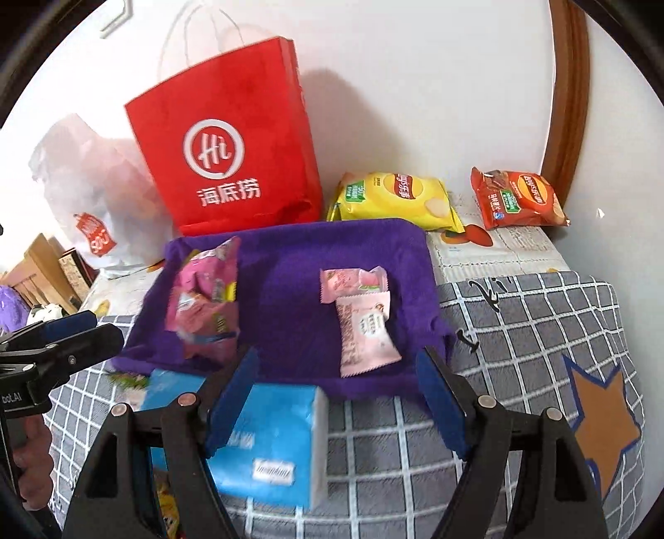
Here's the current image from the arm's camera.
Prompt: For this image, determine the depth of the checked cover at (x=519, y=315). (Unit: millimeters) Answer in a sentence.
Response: The range from the camera to the checked cover at (x=519, y=315) is 231 millimeters.

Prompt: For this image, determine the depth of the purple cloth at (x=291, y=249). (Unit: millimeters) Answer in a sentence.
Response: The range from the camera to the purple cloth at (x=291, y=249) is 328 millimeters.

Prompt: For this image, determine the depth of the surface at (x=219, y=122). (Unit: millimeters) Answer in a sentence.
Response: The range from the camera to the surface at (x=219, y=122) is 231 millimeters.

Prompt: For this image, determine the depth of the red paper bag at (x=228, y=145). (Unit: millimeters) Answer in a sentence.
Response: The range from the camera to the red paper bag at (x=228, y=145) is 255 millimeters.

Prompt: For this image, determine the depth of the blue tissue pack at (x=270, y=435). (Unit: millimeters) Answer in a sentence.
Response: The range from the camera to the blue tissue pack at (x=270, y=435) is 137 millimeters.

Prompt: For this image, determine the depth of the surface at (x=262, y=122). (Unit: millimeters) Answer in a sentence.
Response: The range from the camera to the surface at (x=262, y=122) is 236 millimeters.

